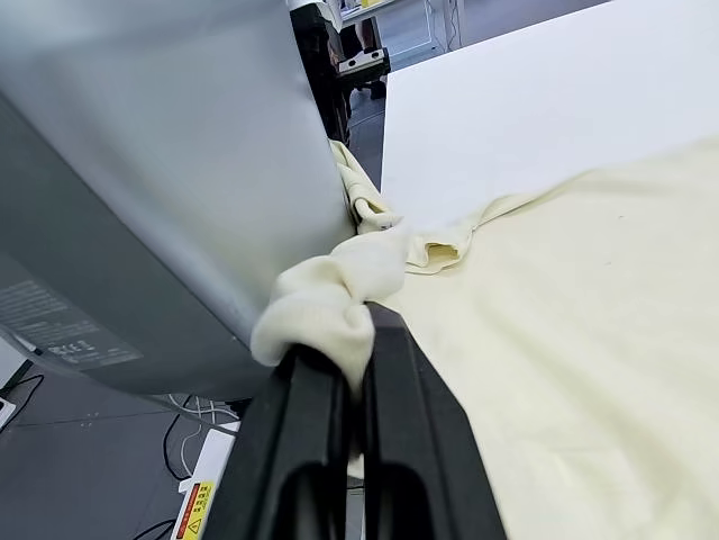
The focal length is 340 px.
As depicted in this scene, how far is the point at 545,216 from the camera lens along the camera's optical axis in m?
0.287

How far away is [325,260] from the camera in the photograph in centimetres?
9.6

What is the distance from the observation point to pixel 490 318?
23.6 cm

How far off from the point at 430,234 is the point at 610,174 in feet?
0.536

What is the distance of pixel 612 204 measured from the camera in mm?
272

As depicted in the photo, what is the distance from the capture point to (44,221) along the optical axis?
100 millimetres

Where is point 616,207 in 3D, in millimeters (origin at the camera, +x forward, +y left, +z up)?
(269, -203, 64)

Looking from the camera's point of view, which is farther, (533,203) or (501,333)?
(533,203)

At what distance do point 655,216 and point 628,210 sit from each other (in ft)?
0.058

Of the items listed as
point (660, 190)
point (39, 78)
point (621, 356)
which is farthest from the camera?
point (660, 190)

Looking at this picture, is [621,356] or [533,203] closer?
[621,356]

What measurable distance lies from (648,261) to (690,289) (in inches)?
1.20

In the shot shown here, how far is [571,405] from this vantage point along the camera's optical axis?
181 mm

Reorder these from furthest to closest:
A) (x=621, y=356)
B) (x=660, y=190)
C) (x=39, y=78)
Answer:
(x=660, y=190)
(x=621, y=356)
(x=39, y=78)

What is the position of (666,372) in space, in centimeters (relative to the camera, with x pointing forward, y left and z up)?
(17.7, -16.0, -4.4)

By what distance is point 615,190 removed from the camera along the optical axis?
28.1cm

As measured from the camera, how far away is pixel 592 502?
15.0cm

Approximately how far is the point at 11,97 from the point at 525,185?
1.145 ft

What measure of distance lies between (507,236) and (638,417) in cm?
16.0

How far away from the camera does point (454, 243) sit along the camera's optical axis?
285 millimetres

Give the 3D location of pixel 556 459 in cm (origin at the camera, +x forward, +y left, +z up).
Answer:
(16.6, -9.6, -8.3)

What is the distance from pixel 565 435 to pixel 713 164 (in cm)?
26.0

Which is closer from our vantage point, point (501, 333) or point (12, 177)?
point (12, 177)
